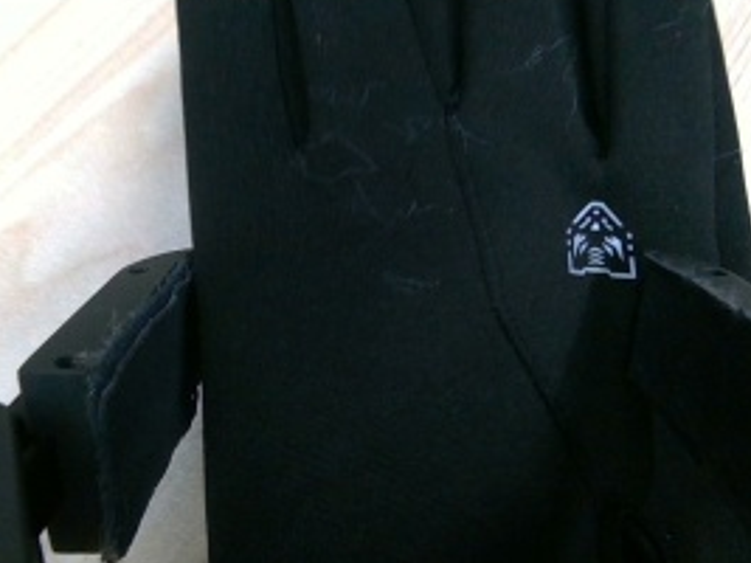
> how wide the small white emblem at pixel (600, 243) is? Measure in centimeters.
1.1cm
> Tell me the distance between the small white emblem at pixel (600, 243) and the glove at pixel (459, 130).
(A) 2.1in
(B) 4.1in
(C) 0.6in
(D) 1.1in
(D)
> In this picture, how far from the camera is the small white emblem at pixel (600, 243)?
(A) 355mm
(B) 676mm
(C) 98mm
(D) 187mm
(C)
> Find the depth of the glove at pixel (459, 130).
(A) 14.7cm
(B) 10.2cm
(B)
